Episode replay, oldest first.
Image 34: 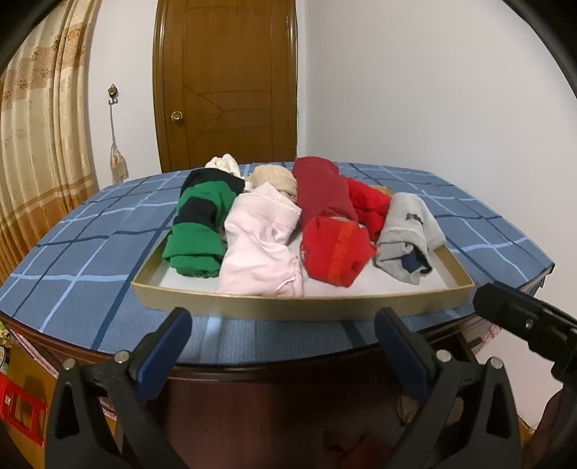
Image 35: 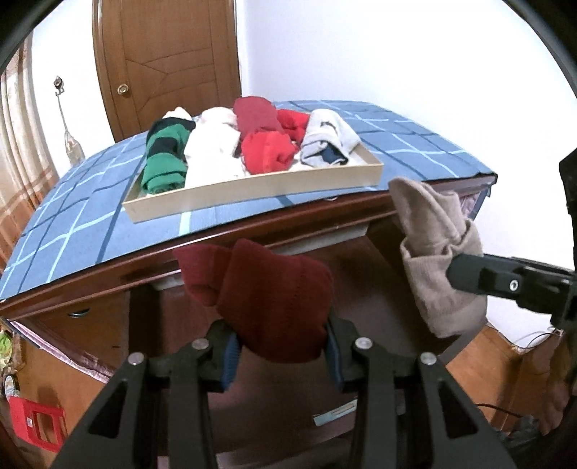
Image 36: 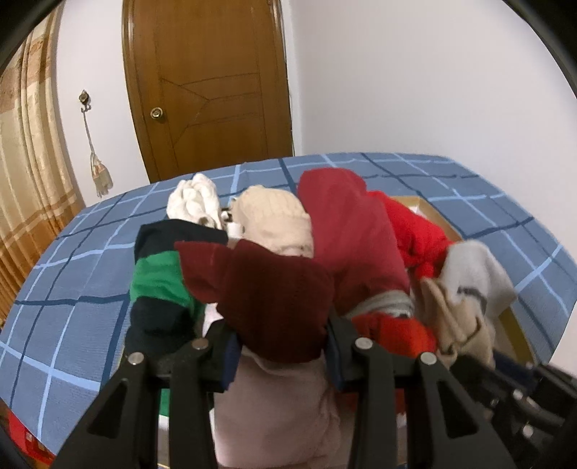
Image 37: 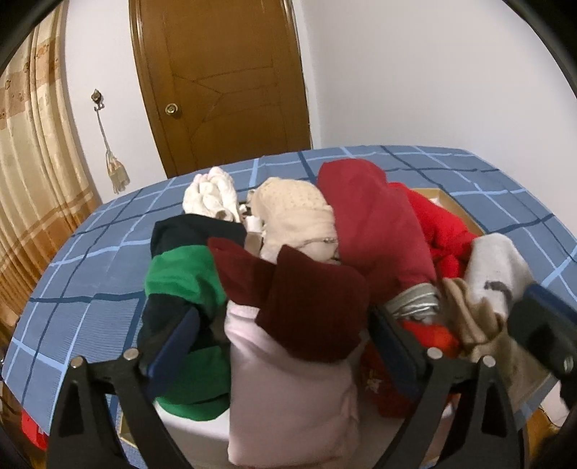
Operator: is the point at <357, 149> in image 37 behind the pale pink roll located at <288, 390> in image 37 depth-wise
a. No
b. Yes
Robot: b.
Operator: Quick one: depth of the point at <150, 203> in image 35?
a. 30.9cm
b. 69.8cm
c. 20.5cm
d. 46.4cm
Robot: c.
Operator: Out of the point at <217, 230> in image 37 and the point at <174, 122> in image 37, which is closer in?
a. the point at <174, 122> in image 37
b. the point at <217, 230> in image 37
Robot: b.
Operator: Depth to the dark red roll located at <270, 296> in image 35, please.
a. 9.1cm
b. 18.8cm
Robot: a.
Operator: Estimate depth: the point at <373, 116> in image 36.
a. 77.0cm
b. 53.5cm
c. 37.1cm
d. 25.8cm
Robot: a.
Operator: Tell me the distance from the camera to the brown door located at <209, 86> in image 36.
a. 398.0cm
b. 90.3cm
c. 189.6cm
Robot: b.
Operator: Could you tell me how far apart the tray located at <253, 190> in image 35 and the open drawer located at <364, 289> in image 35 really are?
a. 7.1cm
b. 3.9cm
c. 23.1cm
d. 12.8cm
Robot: c.
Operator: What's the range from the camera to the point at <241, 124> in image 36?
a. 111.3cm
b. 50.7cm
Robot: a.
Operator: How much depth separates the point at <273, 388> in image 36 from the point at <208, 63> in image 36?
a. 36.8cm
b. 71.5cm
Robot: b.
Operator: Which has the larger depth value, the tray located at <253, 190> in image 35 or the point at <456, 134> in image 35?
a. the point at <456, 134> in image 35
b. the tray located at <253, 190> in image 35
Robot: a.
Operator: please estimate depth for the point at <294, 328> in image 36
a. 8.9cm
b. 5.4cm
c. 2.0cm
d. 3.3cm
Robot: a.
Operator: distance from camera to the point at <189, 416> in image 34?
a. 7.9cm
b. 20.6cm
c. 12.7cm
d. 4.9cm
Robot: b.
